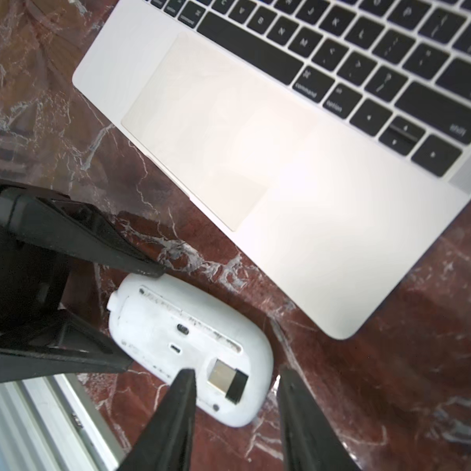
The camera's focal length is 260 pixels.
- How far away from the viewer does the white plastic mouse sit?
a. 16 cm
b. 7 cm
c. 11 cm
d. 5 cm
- a.
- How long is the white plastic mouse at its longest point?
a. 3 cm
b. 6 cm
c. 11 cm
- c.
